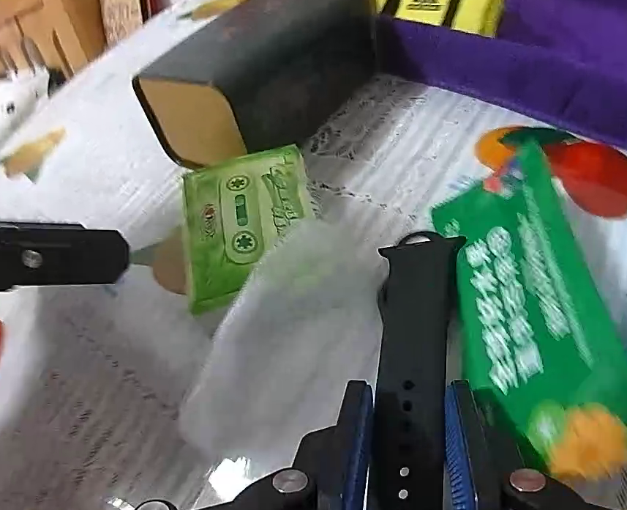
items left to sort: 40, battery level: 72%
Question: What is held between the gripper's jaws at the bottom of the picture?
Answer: It is a watch strap with a row of small holes.

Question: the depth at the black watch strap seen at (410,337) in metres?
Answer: ~0.13 metres.

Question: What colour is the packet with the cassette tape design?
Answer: It is light green.

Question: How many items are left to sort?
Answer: There are 40 items left to sort.

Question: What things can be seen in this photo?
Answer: A watch strap, two packets, a piece of thin whitish material, a dark block-like object, something purple and gripper parts are on or above a printed tablecloth.

